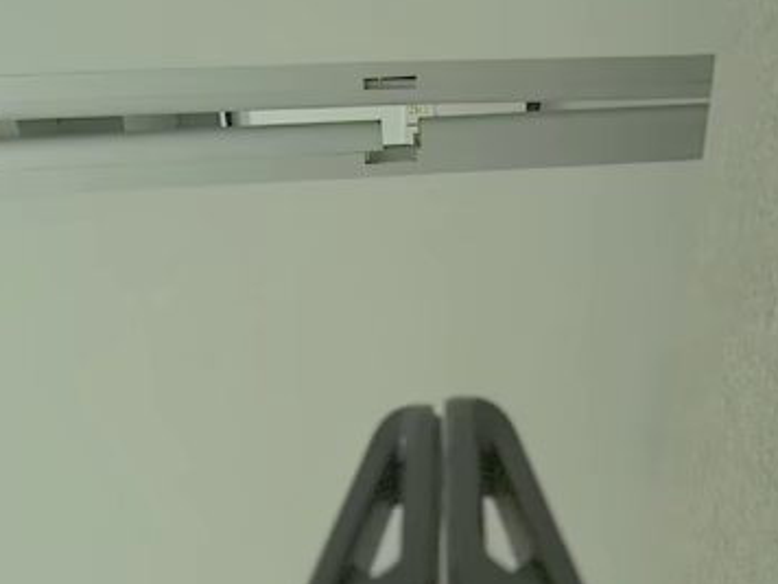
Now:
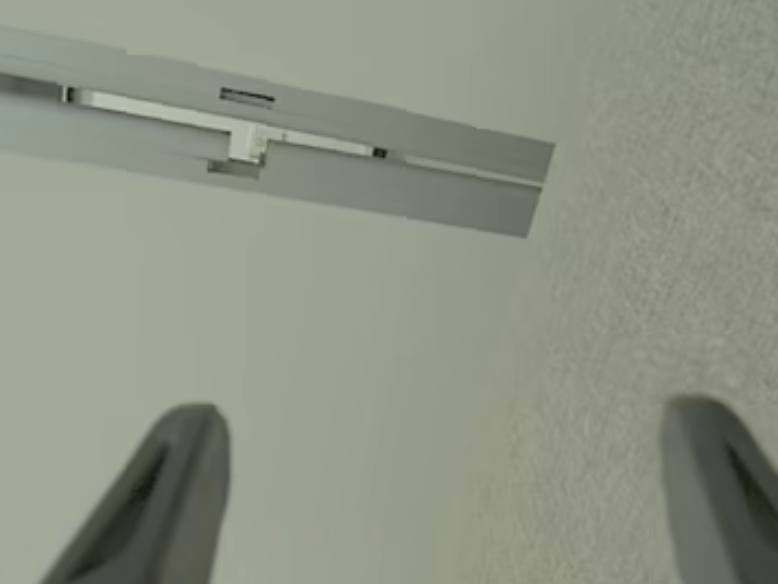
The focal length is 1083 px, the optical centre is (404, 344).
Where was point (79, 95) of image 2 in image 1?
[236, 117]
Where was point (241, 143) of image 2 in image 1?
[393, 128]
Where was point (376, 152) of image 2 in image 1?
[530, 105]
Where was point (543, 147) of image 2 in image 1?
[702, 61]
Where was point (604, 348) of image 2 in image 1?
out of view
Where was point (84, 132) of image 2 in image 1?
[246, 152]
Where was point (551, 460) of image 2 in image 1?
[773, 411]
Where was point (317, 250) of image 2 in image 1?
[491, 217]
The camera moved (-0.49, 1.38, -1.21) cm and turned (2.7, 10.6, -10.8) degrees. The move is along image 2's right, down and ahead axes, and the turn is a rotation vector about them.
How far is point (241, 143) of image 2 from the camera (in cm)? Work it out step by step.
Match in image 1: (393, 128)
Lens distortion: small
Without the rotation = (393, 128) rotated by (-2.7, -10.6, 10.8) degrees = (229, 160)
Disparity in y = 160 - 143 = 17 px
Pixels from centre = 160 - 344 = -184 px
Depth = (focal length × move down - pixels from centre × move ahead) / disparity = (1083 × 1.38 - (-184) × (-1.21)) / 17 = (1494.54 - 222.64) / 17 = 1271.9 / 17 = 74.8 cm
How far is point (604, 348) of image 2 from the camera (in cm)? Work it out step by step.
Match in image 1: out of view, so can't triangulate
Depth ≈ 33.4 cm
